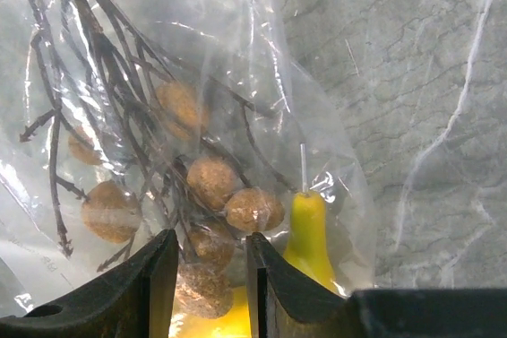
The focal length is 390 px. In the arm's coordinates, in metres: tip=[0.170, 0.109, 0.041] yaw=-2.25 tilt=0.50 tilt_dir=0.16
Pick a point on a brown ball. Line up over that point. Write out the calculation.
Brown ball: pixel (253, 209)
Spot straight below the gripper: (222, 224)
Offset right in the picture ≈ 0.012 m
Offset up in the picture ≈ 0.007 m
Picture right, in the arm's axes = (cos(yaw), sin(yaw)) = (cos(-2.25), sin(-2.25)) = (-0.628, -0.778)
Picture up, in the arm's axes = (-sin(yaw), cos(yaw)) = (0.778, -0.628)
Move = offset right × picture right + offset up × picture up = 0.012 × (-0.628, -0.778) + 0.007 × (0.778, -0.628) = (-0.002, -0.014) m
Goal = tip + move = (0.170, 0.109) + (-0.002, -0.014) = (0.168, 0.095) m
Length of the move = √((-0.002)² + (-0.014)²) = 0.014 m
Lined up already (within 0.02 m)? 0.014 < 0.02, so yes
